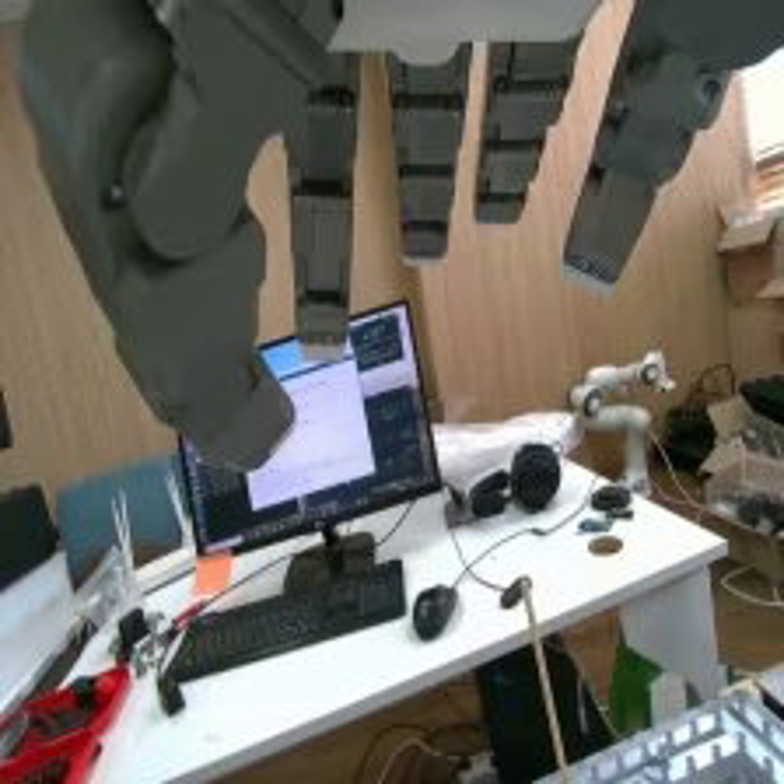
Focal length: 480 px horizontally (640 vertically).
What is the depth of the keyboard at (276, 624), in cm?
89.3
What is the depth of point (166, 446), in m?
2.618
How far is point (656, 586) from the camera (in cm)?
76.0
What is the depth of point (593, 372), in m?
2.633
